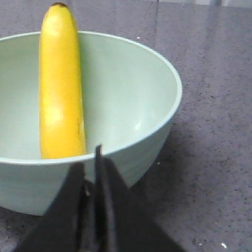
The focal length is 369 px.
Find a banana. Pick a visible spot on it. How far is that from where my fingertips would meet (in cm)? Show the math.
Where the fingertips would meet: at (95, 190), depth: about 11.7 cm
Banana: at (61, 86), depth: about 33.0 cm
Ahead = object depth - fingertip depth = 33.0 - 11.7 = 21.3 cm
Right of the fingertips: about -2.4 cm
Down from the fingertips: about -3.4 cm
Straight-line distance = sqrt(ahead^2 + right^2 + down^2) = sqrt(21.3^2 + (-2.4)^2 + (-3.4)^2) = 21.7 cm
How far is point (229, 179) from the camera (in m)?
0.33
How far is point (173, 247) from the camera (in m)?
0.07
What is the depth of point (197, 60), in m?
0.54
